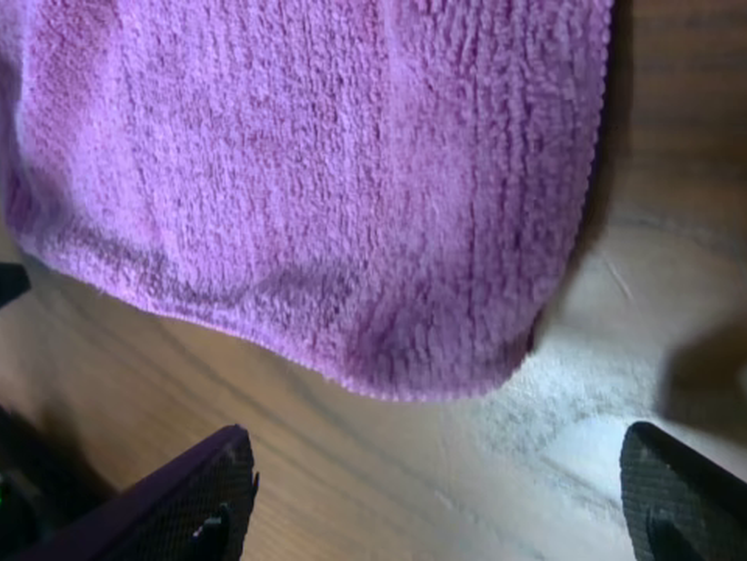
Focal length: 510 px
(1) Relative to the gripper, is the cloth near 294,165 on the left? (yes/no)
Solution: Yes
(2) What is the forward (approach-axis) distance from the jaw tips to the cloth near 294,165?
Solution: 2.8 in
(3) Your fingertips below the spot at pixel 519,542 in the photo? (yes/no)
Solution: No
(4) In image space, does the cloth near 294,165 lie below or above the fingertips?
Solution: Above
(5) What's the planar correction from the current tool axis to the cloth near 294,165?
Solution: 1.5 in to the left, then 1.6 in up
